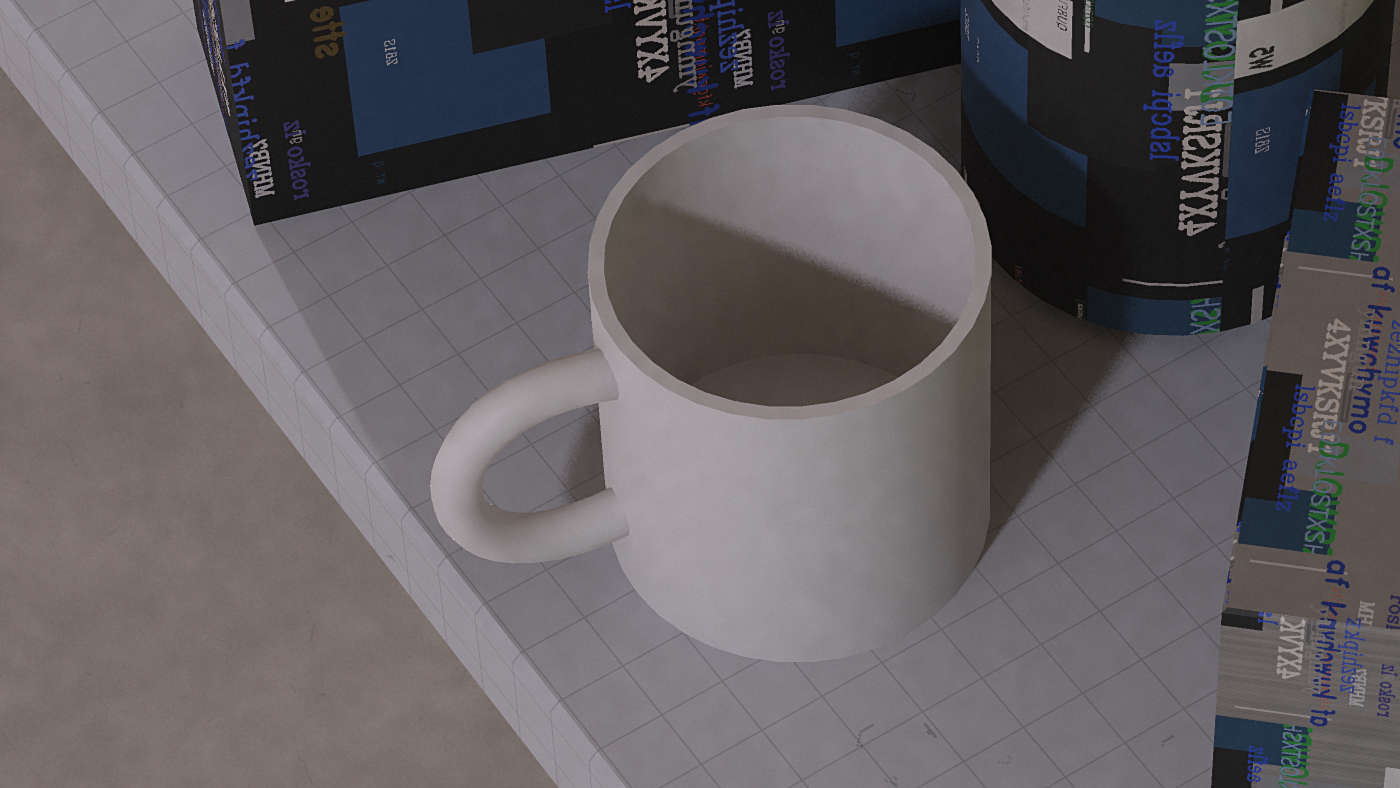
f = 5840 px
1. I'm checking: the mug at pixel x=768, y=314 further than 63 cm from the camera?
(A) No (B) Yes
(B)
2. Can you tell how far the spot at pixel x=793, y=463 is from the camera?
(A) 49.5 cm (B) 107.9 cm
(B)
3. Depth to the spot at pixel x=540, y=534, please.
(A) 112.0 cm (B) 55.4 cm (C) 226.3 cm (D) 27.4 cm
(A)
4. How far into the scene is the spot at pixel x=1274, y=732, counting from the camera?
(A) 106.3 cm (B) 149.6 cm
(A)
5. Estimate how far from the lens the spot at pixel x=559, y=395 is.
(A) 168.0 cm (B) 108.7 cm
(B)
6. What is the depth value of the spot at pixel x=1120, y=302?
(A) 332.8 cm (B) 563.3 cm (C) 196.7 cm (D) 116.2 cm
(D)
7. What's the straight distance from the spot at pixel x=187, y=327 over to the mug at pixel x=768, y=314?
(A) 53.8 cm (B) 88.0 cm
(B)
